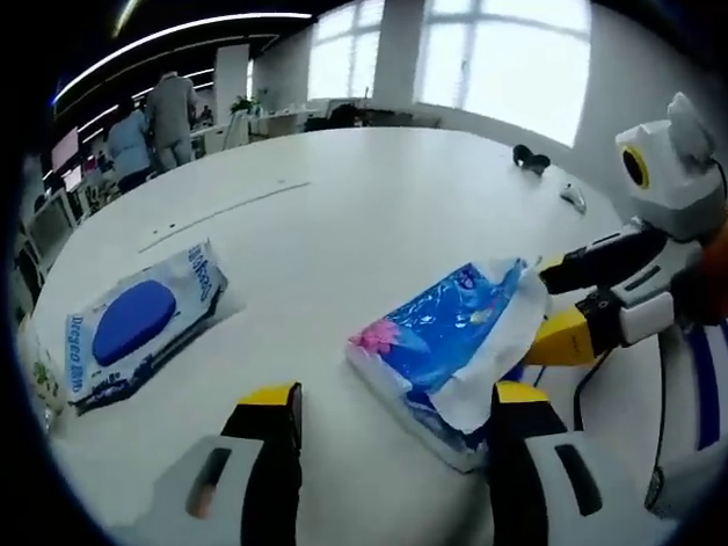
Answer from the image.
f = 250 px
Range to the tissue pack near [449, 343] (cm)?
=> ~13.6 centimeters
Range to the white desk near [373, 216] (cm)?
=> ~29.3 centimeters
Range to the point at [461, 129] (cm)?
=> ~196.1 centimeters
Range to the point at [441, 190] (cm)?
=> ~37.8 centimeters
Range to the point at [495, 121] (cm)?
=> ~167.5 centimeters
